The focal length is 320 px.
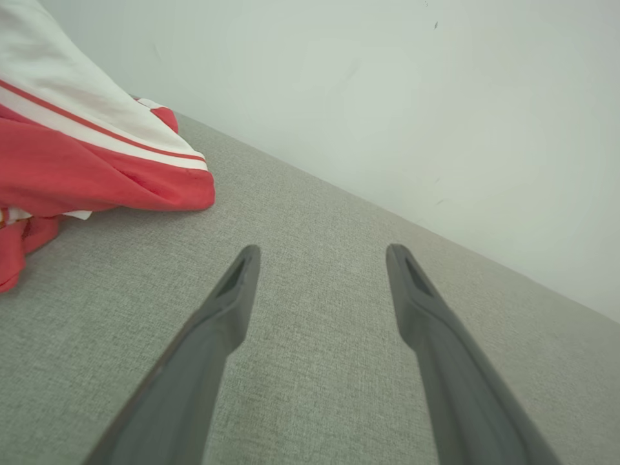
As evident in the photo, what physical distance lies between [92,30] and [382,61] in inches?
19.01

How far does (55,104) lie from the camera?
186mm

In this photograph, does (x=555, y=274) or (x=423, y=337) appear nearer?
(x=423, y=337)

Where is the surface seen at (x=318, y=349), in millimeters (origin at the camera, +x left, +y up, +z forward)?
(-6, -80, 209)

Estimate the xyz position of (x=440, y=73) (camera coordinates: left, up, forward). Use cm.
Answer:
(-21.2, 25.9, 50.3)

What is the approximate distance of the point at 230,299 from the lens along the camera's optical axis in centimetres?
8.3

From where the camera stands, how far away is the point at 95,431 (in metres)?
0.137

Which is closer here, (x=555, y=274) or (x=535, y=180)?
(x=535, y=180)

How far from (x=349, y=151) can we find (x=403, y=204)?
152 mm

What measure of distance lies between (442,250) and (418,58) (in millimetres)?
315

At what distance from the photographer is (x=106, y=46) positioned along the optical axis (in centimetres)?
53.3

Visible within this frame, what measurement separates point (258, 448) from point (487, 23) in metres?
0.606

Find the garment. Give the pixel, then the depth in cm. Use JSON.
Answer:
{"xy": [35, 162], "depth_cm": 16.5}

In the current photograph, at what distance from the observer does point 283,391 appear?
18.1 cm

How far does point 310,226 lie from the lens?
0.314 m

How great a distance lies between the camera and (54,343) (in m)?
0.157

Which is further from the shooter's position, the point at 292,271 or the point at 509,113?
the point at 509,113

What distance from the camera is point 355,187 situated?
61.1cm
